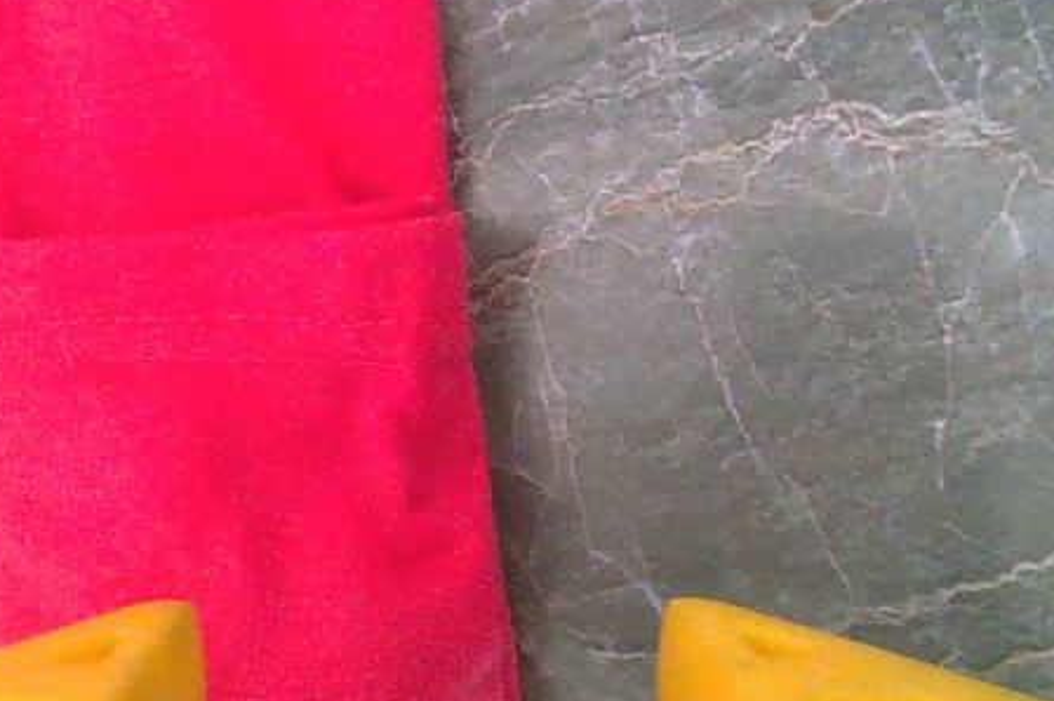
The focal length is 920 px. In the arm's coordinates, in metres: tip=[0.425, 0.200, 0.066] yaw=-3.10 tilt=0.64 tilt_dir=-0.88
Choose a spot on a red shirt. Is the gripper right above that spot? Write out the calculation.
Red shirt: pixel (114, 332)
Going straight down, the gripper lands at: (554, 550)
Error right in the picture: about -0.057 m
Error up in the picture: about 0.032 m
Picture right, in the arm's axes = (cos(yaw), sin(yaw)) = (cos(-3.10), sin(-3.10)) = (-0.999, -0.042)
Picture up, in the arm's axes = (-sin(yaw), cos(yaw)) = (0.042, -0.999)
Move = error right * picture right + error up * picture up = -0.057 * (-0.999, -0.042) + 0.032 * (0.042, -0.999) = (0.058, -0.030) m
Goal = tip + move = (0.425, 0.200) + (0.058, -0.030) = (0.483, 0.170) m
Distance to move = sqrt(0.058^2 + (-0.030)^2) = 0.065 m
Lined up (within 0.02 m)? 0.065 >= 0.02, so no
